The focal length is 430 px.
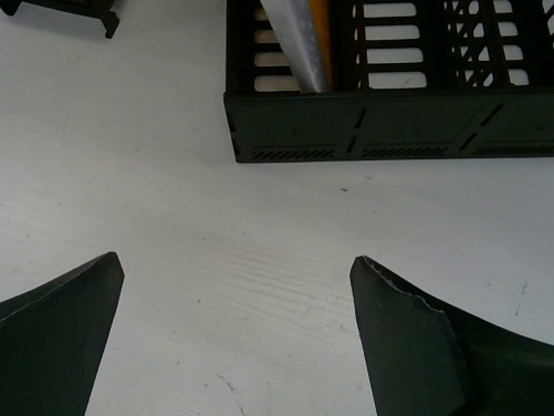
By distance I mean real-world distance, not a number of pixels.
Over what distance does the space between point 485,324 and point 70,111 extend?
13.95 inches

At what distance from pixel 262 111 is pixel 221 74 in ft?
0.376

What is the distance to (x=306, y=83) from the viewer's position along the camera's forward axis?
25.7 centimetres

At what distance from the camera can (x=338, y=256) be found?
314mm

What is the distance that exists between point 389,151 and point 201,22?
20.0cm

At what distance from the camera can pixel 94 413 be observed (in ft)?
0.914

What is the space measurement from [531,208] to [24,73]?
424mm

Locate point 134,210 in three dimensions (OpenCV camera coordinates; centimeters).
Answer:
(-10.9, 0.2, 32.5)

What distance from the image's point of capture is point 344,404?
282 millimetres

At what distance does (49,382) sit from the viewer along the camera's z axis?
0.095m

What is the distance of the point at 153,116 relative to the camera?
351 mm

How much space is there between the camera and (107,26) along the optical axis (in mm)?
366

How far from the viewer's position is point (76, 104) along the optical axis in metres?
0.354

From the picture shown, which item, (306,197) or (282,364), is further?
(306,197)

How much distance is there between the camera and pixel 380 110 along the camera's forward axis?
271 millimetres

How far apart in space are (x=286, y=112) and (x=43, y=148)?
0.683ft

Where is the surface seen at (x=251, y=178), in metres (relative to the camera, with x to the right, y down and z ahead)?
(-0.020, -0.022, 0.333)

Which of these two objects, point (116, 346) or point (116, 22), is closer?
point (116, 346)

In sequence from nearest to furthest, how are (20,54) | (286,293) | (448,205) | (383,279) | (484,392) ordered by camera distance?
(484,392) → (383,279) → (286,293) → (448,205) → (20,54)

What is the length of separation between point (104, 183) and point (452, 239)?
0.870 ft

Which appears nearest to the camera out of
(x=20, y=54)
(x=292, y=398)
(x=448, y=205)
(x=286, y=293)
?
(x=292, y=398)

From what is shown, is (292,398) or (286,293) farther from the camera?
(286,293)

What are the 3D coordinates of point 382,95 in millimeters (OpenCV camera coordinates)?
(61, -65, 258)
